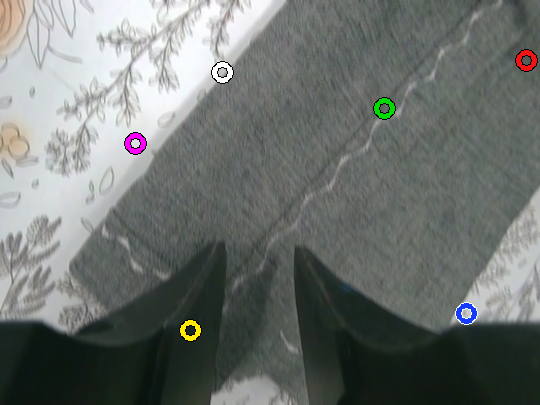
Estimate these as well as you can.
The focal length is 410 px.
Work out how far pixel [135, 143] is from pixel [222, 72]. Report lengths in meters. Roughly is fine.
0.05m

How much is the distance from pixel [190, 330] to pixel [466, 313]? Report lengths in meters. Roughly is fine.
0.20m

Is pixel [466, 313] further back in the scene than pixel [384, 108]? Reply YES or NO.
YES

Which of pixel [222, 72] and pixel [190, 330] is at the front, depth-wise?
Pixel [190, 330]

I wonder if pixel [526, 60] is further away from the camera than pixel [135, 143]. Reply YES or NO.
YES

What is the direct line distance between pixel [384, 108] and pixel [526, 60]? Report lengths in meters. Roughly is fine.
0.08m

